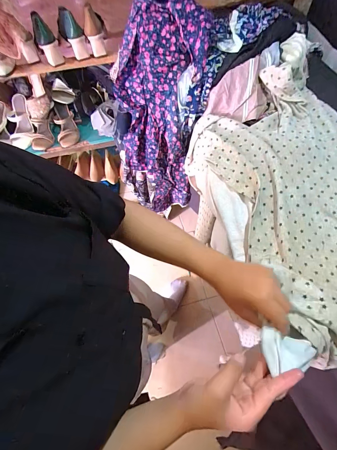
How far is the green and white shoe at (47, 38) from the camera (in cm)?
81.5
